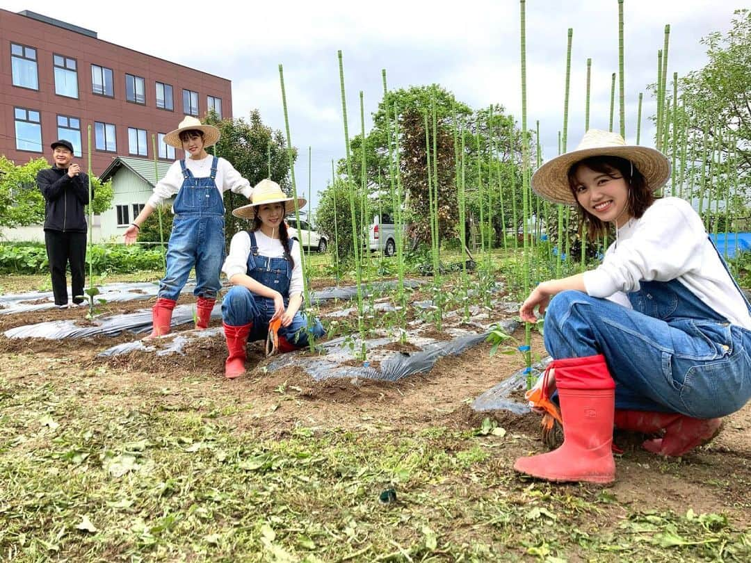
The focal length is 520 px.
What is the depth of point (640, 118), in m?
2.54
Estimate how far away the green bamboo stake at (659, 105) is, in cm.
199.3
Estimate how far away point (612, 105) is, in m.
2.31
